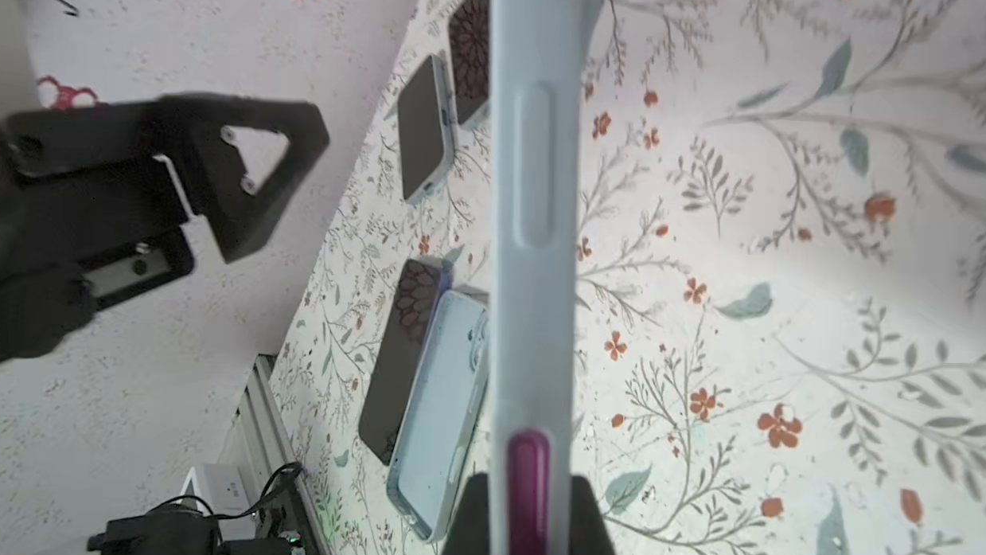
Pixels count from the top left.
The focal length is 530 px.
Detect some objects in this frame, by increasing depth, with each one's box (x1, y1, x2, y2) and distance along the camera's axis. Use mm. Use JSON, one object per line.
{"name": "light blue plastic tray", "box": [387, 290, 488, 541], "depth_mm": 391}
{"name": "black smartphone", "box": [358, 260, 449, 465], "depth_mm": 444}
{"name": "black smartphone", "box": [396, 55, 454, 204], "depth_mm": 509}

